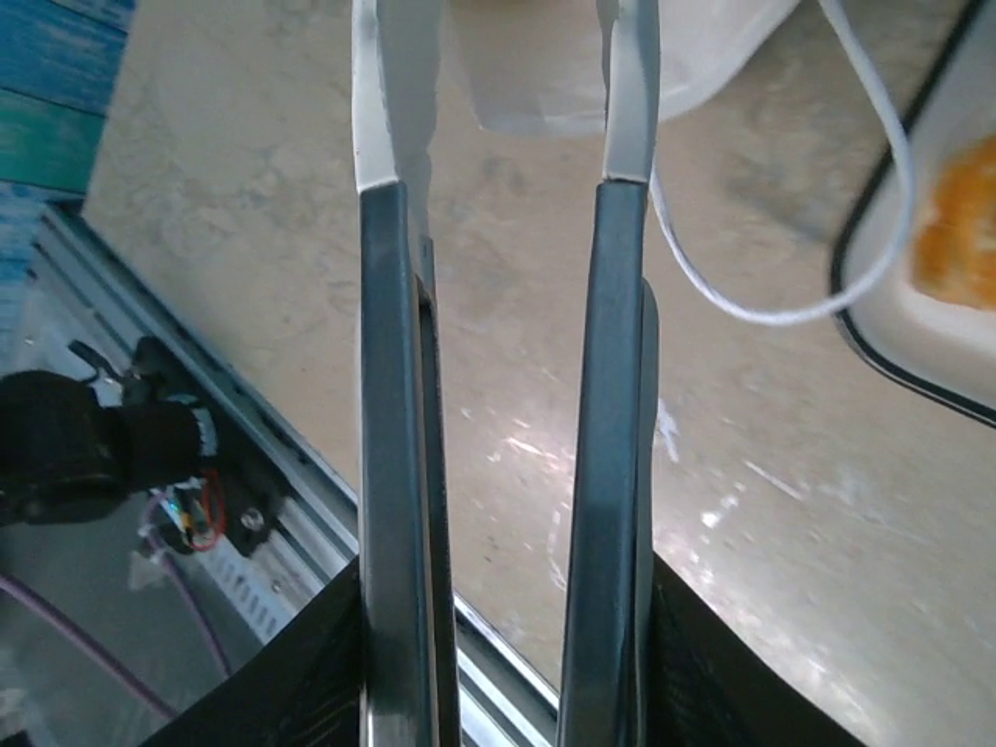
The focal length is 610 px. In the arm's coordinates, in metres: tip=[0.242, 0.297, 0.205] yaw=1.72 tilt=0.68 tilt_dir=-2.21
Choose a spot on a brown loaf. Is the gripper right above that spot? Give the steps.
Brown loaf: at (956, 245)
Going straight down, the gripper lands at: (507, 577)
Offset right in the picture ≈ 0.075 m
Offset up in the picture ≈ 0.071 m
Picture right, in the arm's axes = (cos(yaw), sin(yaw)) = (cos(1.72), sin(1.72)) = (-0.149, 0.989)
Picture up, in the arm's axes = (-sin(yaw), cos(yaw)) = (-0.989, -0.149)
Move = offset right × picture right + offset up × picture up = 0.075 × (-0.149, 0.989) + 0.071 × (-0.989, -0.149) = (-0.081, 0.064) m
Target = tip + move = (0.242, 0.297) + (-0.081, 0.064) = (0.161, 0.361) m
Length of the move = √((-0.081)² + 0.064²) = 0.103 m
Lined up (within 0.02 m)? 0.103 ≥ 0.02, so no
